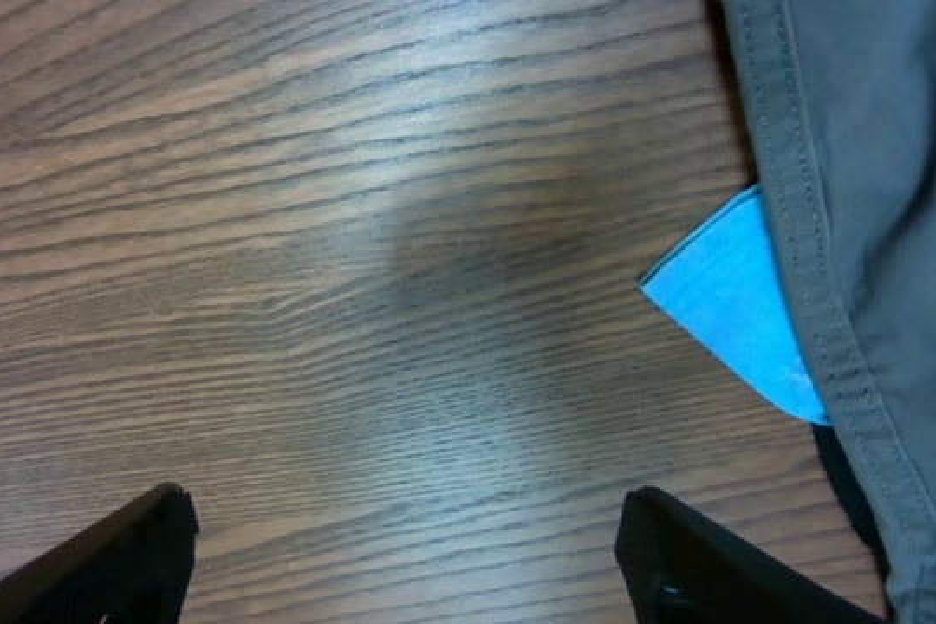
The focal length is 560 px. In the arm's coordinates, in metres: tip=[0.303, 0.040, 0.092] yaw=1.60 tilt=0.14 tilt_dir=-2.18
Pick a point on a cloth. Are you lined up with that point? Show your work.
Cloth: pixel (713, 283)
Spot straight below the gripper: (441, 312)
Error right in the picture ≈ 0.083 m
Error up in the picture ≈ 0.015 m
Picture right, in the arm's axes = (cos(yaw), sin(yaw)) = (cos(1.60), sin(1.60)) = (-0.029, 1.000)
Picture up, in the arm's axes = (-sin(yaw), cos(yaw)) = (-1.000, -0.029)
Move = error right * picture right + error up * picture up = 0.083 * (-0.029, 1.000) + 0.015 * (-1.000, -0.029) = (-0.017, 0.083) m
Goal = tip + move = (0.303, 0.040) + (-0.017, 0.083) = (0.286, 0.123) m
Distance to move = sqrt((-0.017)^2 + 0.083^2) = 0.085 m
Lined up (within 0.02 m)? 0.085 >= 0.02, so no
